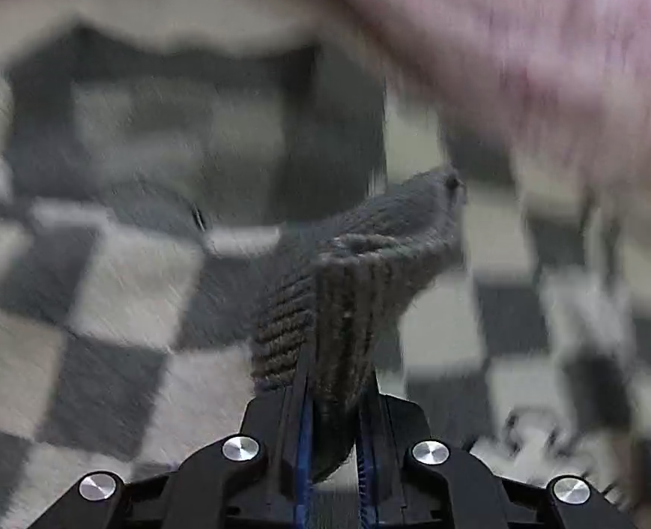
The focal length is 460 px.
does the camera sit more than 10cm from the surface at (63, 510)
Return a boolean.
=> false
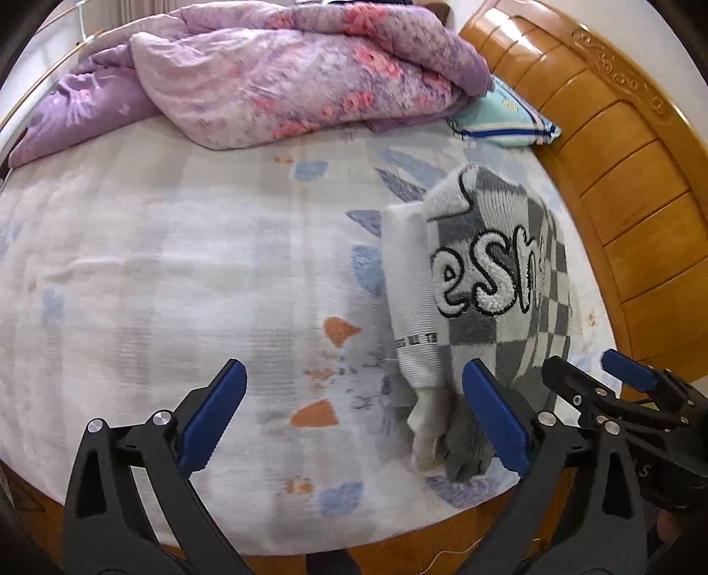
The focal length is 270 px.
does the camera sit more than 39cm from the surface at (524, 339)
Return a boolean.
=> false
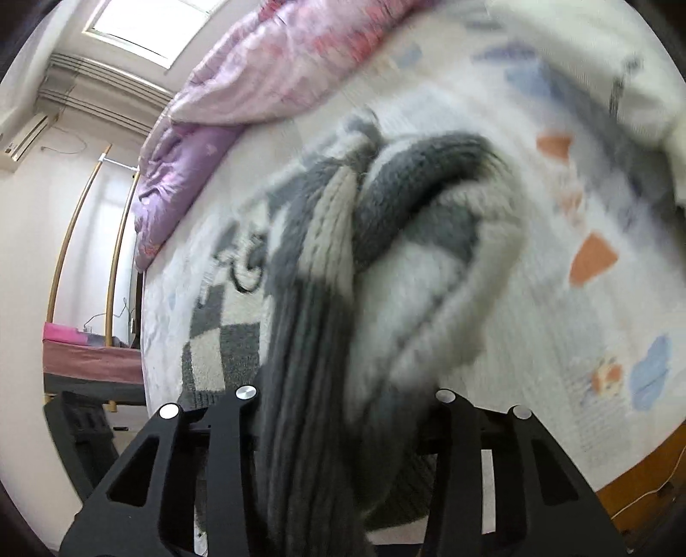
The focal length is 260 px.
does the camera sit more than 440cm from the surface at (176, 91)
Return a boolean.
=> false
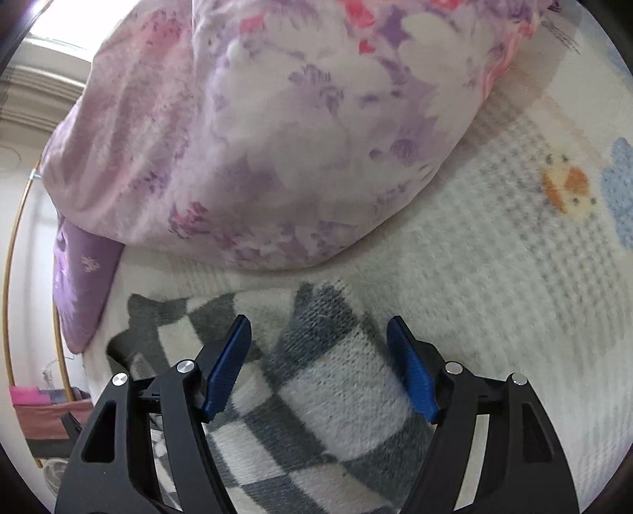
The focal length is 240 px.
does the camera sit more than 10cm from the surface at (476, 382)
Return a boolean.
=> false
